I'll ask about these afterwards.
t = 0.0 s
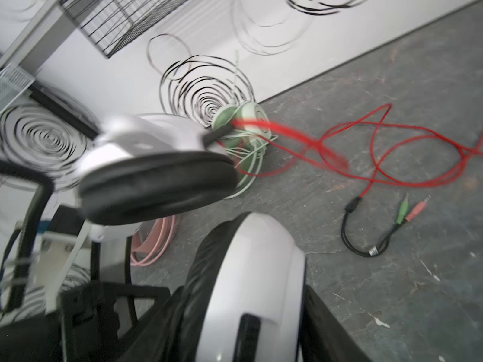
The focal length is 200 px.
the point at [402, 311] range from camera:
247 mm
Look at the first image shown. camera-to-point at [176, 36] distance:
529 mm
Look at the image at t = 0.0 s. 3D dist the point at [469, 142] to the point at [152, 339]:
450 mm
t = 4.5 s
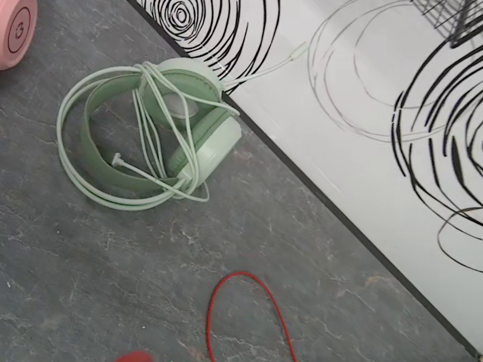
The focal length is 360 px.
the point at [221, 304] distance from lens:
458 mm
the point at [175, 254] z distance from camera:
445 mm
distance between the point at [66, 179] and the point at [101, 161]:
55 mm
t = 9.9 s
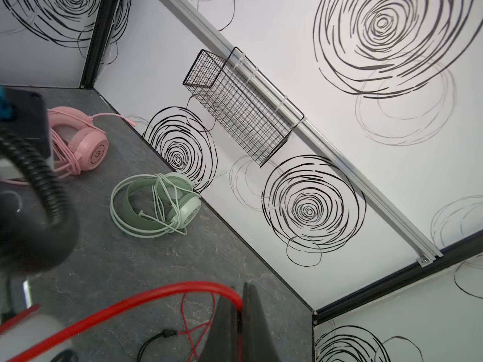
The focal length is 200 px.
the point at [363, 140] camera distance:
556 mm
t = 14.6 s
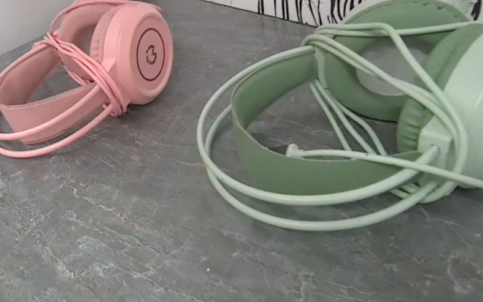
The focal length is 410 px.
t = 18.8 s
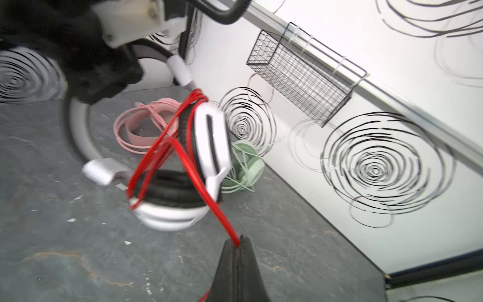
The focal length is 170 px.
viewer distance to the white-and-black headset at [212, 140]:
181 mm
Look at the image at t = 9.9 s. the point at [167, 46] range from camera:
657 mm
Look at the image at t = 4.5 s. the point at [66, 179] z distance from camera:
395 mm
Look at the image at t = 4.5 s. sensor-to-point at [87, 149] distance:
392 mm
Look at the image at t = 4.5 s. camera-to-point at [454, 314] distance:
721 mm
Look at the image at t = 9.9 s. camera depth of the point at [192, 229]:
623 mm
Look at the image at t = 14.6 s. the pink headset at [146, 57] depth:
414 mm
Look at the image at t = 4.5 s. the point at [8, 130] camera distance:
372 mm
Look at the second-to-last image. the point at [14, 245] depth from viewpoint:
300 mm
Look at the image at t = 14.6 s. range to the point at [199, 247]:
310 mm
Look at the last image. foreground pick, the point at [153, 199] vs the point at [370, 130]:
the point at [153, 199]
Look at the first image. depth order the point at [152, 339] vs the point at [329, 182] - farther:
the point at [329, 182]
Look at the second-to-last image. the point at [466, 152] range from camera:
298 mm
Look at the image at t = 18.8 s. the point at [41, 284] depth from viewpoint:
273 mm
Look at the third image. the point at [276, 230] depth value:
734 mm
